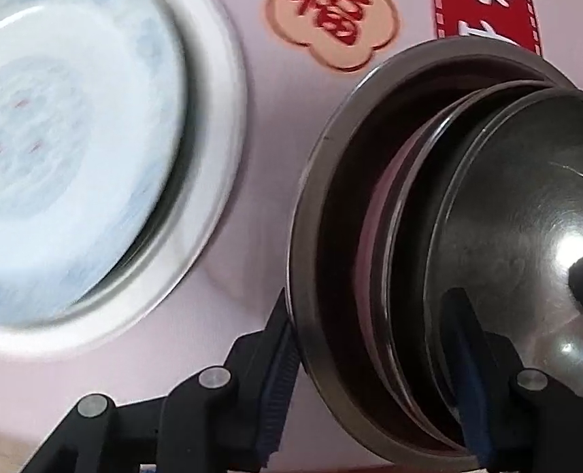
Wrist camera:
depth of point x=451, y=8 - 23.6 centimetres
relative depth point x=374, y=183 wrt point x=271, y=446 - 2.7 centimetres
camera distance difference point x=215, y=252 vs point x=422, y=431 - 9.0 centimetres
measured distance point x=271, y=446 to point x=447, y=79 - 11.2 centimetres
